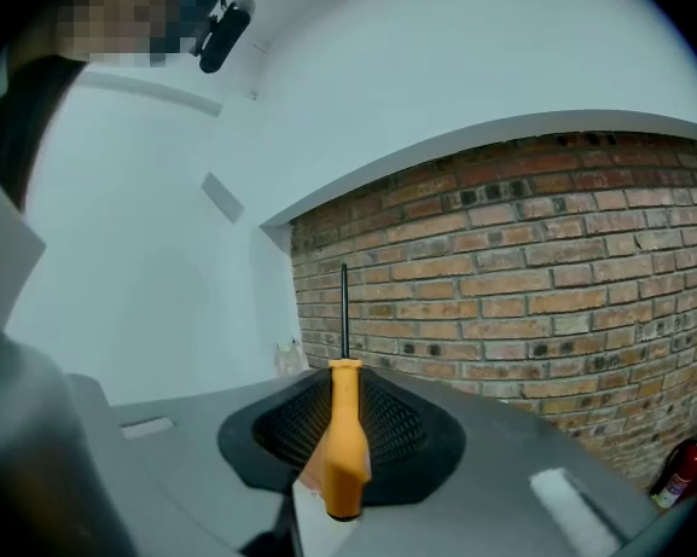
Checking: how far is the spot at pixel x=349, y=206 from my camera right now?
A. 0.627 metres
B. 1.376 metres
A
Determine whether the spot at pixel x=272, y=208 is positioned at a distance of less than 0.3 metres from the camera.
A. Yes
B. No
B
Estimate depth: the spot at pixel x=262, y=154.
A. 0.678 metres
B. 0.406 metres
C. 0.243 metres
A
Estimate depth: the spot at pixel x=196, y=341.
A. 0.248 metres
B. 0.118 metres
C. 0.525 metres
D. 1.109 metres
C
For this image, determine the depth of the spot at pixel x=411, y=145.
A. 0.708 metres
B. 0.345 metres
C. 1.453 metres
B
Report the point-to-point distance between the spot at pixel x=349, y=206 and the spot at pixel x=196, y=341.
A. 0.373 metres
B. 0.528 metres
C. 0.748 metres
C
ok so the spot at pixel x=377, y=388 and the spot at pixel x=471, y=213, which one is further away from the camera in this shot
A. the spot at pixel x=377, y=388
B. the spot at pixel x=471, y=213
B
